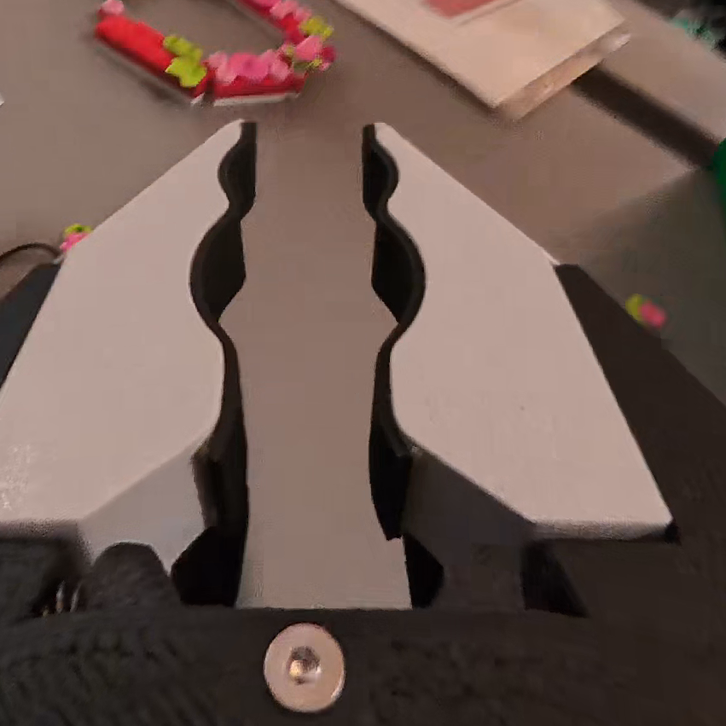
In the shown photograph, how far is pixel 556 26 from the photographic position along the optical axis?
1.310ft

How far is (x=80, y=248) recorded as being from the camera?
0.094 m

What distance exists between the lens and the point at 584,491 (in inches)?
2.89

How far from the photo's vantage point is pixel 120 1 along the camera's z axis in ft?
0.792

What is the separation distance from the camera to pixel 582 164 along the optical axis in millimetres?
322

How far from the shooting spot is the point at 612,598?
67 mm

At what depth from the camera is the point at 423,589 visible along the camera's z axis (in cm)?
18.5

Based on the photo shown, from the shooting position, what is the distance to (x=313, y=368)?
0.204 metres

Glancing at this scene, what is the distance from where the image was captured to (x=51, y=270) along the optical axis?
91 millimetres
